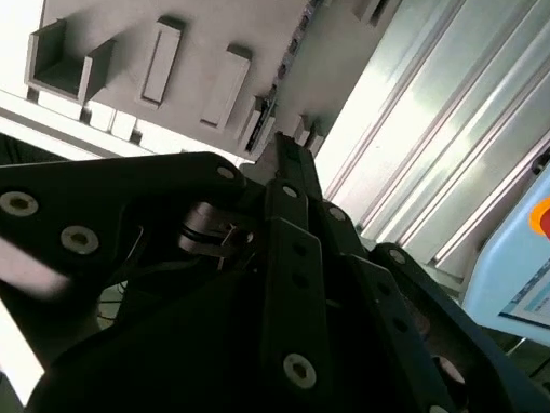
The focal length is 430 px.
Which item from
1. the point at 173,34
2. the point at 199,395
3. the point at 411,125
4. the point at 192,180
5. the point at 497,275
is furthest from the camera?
the point at 497,275

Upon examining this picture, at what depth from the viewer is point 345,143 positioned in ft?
1.064

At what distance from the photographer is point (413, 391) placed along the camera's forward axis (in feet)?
0.231

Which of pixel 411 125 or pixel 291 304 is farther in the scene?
pixel 411 125

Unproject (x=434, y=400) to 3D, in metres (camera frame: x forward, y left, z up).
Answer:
(0.071, -0.026, -0.031)

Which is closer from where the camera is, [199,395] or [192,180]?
[199,395]

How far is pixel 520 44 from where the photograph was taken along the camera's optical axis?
284 millimetres

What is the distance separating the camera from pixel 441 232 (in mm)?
371

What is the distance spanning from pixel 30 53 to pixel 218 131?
0.126 meters

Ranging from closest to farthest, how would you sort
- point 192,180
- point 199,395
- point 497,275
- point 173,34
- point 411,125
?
point 199,395 < point 192,180 < point 173,34 < point 411,125 < point 497,275

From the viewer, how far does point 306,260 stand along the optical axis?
0.092 metres

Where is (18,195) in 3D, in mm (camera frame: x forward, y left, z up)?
(75, 47, 2)

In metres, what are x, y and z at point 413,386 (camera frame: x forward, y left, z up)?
(0.071, -0.023, -0.029)

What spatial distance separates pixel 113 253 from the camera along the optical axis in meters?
0.074

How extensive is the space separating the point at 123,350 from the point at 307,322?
0.102 feet

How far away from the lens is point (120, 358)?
6.2 cm

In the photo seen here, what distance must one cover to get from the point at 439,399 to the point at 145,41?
0.895ft

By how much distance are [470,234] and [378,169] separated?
4.15 inches

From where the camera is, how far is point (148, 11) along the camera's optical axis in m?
0.266

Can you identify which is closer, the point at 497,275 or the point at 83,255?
the point at 83,255

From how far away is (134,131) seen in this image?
12.63 inches

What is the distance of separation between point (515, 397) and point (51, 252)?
91mm

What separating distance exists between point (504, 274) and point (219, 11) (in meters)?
0.294
